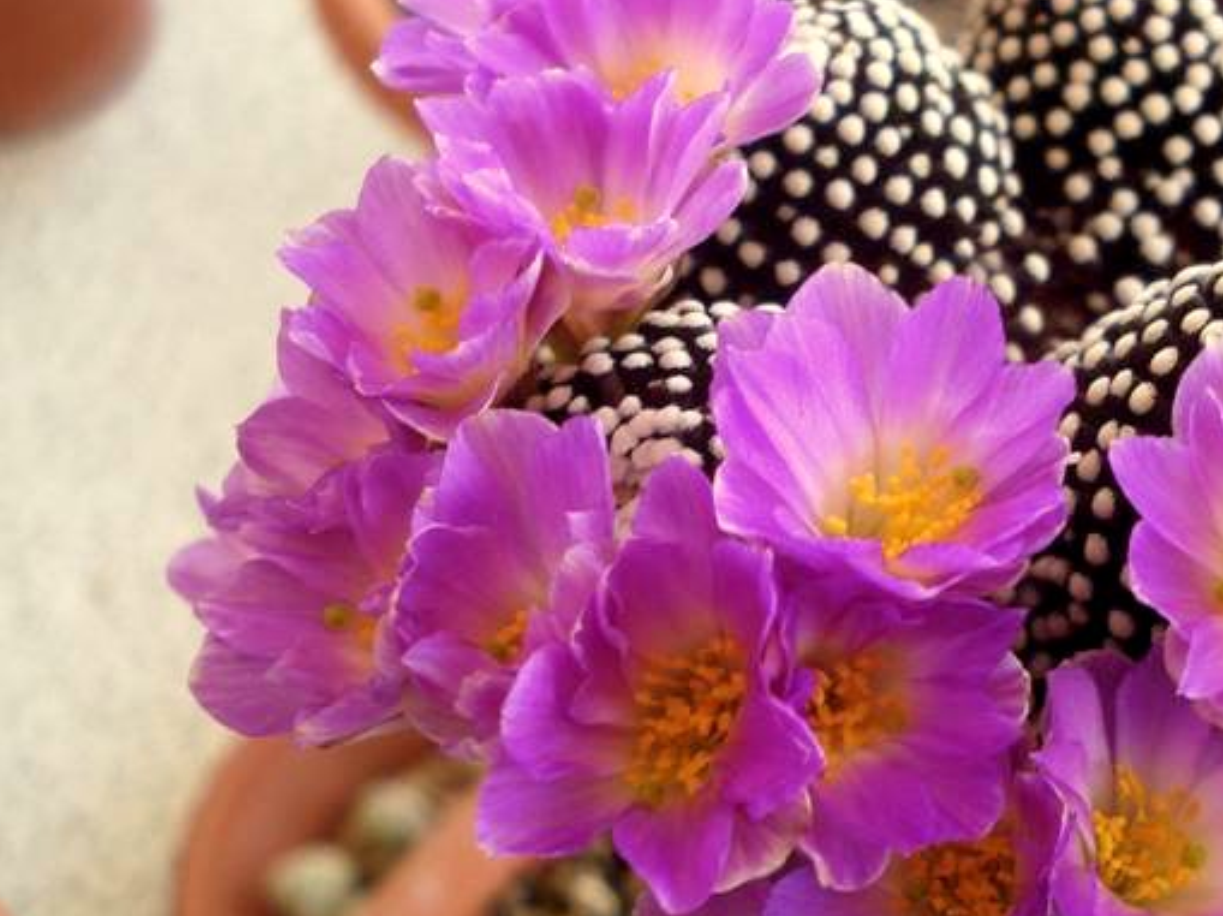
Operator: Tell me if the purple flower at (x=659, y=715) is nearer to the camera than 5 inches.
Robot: Nope.
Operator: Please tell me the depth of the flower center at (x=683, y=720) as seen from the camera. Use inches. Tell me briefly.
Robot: The flower center at (x=683, y=720) sits about 8.0 inches away.
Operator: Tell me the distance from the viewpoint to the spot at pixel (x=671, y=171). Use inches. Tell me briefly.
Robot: The depth is 8.5 inches.
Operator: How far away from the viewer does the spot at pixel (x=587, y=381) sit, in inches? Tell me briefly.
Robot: I'd say 8.6 inches.
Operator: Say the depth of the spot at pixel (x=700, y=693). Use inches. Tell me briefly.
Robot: 8.0 inches.
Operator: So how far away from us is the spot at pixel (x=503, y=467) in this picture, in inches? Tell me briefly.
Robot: Close to 8.0 inches.
